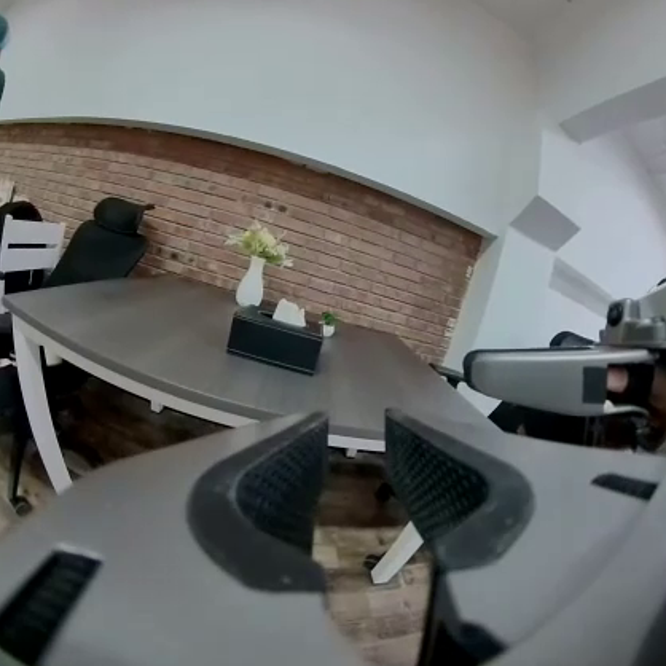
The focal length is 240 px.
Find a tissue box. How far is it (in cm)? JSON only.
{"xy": [270, 341], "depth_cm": 51.0}
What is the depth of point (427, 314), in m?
1.264
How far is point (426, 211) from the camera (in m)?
1.183
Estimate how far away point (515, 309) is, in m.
1.132
